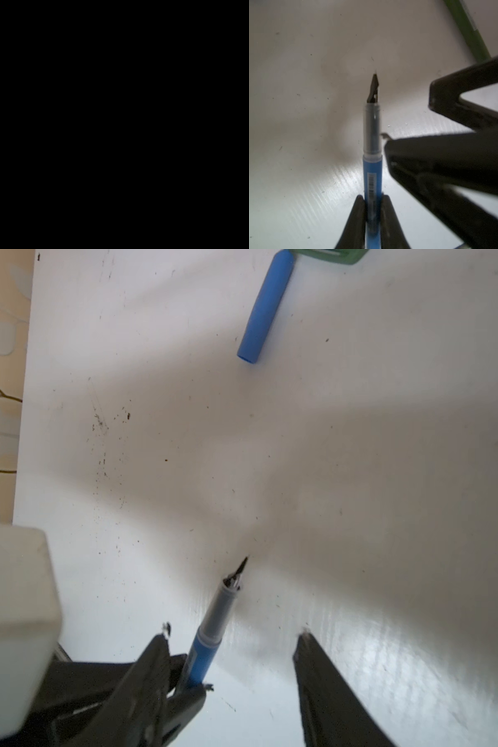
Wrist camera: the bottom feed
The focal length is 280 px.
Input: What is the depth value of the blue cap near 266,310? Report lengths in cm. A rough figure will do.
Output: 17
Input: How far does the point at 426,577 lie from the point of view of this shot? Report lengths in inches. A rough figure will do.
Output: 5
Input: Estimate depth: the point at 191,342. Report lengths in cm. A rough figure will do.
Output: 22
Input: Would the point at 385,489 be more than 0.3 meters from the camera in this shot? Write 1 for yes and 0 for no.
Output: 0
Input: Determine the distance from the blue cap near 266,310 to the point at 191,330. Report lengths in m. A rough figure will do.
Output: 0.08
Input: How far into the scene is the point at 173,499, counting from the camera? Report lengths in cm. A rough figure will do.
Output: 23
